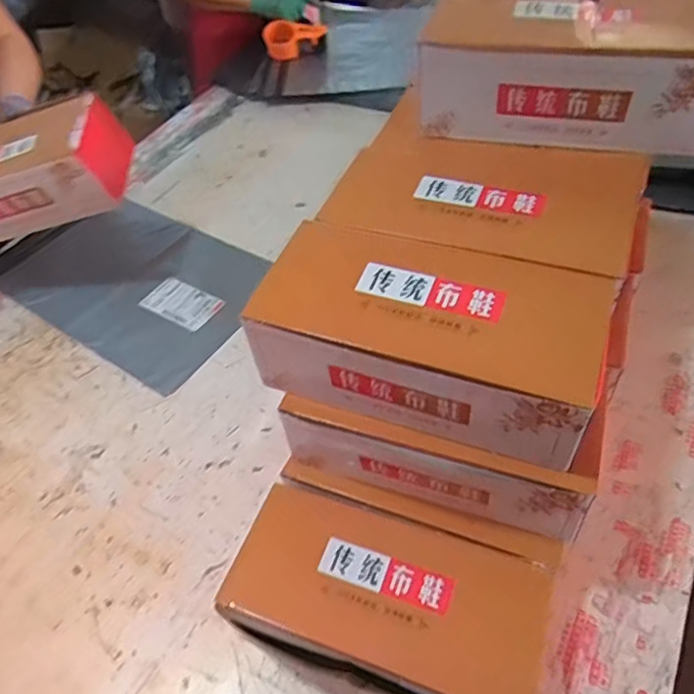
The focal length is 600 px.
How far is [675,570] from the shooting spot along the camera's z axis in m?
0.657

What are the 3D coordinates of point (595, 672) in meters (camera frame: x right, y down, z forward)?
(0.250, 0.327, 0.601)

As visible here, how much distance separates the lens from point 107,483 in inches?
30.97

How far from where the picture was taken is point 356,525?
24.50 inches

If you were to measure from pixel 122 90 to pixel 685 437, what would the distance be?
260.6 centimetres

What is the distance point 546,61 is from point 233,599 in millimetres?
609

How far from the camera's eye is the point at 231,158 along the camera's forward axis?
4.189 ft

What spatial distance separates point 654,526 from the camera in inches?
27.34

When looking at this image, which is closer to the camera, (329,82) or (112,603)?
(112,603)

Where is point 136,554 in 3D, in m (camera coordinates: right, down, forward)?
(-0.254, 0.249, 0.720)

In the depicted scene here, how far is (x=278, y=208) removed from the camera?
1.155 m

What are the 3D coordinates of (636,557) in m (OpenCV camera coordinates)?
(0.322, 0.235, 0.666)

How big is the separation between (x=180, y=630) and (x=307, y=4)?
1419 mm

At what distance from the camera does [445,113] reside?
0.655m

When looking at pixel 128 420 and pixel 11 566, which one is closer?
pixel 11 566

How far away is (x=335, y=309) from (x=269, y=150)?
34.24 inches

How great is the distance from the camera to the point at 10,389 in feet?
2.978

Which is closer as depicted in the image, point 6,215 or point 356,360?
point 356,360

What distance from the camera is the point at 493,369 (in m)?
0.467

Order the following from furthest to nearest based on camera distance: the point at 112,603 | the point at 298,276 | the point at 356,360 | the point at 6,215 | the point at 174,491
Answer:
the point at 6,215 → the point at 174,491 → the point at 112,603 → the point at 298,276 → the point at 356,360

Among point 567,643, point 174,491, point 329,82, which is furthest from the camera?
point 329,82

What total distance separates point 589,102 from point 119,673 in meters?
0.759

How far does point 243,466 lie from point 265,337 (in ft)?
1.058
